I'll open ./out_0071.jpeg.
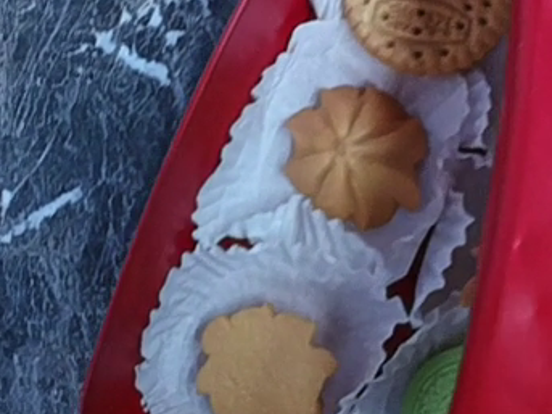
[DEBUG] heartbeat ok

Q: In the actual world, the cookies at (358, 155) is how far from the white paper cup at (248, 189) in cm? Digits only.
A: 3.3
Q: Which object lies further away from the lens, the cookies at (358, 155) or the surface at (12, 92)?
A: surface at (12, 92)
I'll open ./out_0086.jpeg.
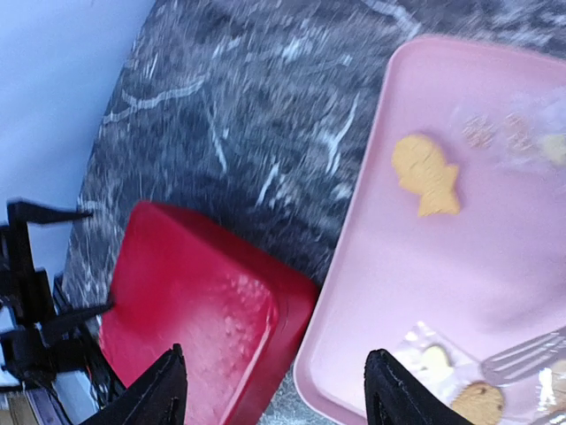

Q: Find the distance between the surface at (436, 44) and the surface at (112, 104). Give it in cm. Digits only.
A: 52.0
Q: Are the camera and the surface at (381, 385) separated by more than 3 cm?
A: yes
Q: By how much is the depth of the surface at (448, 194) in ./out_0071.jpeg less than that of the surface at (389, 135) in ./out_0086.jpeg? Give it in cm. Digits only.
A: 6.8
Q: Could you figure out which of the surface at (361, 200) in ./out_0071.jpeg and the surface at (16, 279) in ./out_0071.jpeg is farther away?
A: surface at (16, 279) in ./out_0071.jpeg
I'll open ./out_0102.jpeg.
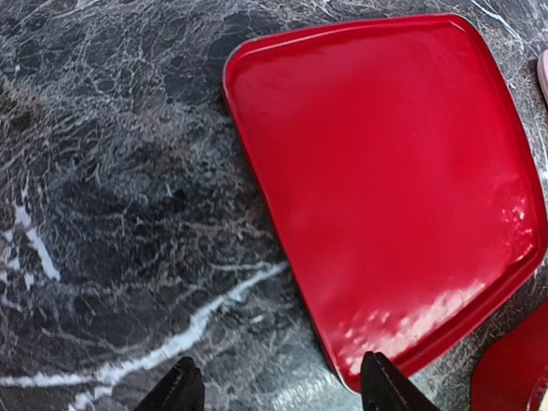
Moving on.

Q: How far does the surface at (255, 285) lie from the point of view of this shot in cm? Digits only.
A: 14.0
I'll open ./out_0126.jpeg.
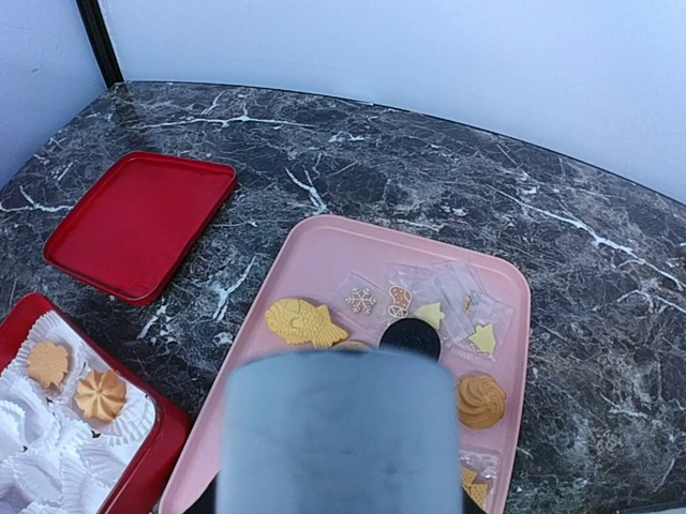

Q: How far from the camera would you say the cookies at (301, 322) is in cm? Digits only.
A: 26.9
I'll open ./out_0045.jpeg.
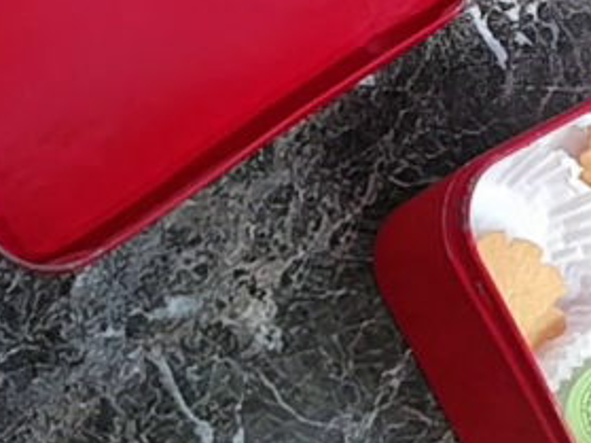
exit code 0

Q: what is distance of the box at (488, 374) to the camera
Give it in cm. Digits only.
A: 18.6
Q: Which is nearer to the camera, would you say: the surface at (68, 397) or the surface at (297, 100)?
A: surface at (68, 397)
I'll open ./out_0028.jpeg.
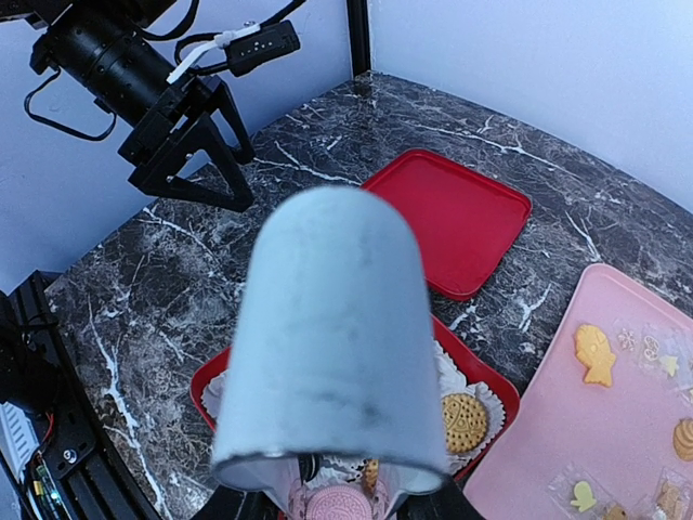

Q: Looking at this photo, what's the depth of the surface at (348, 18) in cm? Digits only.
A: 63.5
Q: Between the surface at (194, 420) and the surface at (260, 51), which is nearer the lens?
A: surface at (260, 51)
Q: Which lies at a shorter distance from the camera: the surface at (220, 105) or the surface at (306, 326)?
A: surface at (306, 326)
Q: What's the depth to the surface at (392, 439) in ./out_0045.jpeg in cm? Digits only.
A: 21.7
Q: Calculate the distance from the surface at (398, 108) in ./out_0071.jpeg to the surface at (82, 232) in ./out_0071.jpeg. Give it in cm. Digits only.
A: 12.4
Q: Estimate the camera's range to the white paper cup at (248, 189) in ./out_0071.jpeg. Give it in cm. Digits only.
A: 16.0
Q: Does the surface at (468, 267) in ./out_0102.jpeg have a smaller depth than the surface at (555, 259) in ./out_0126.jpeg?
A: yes
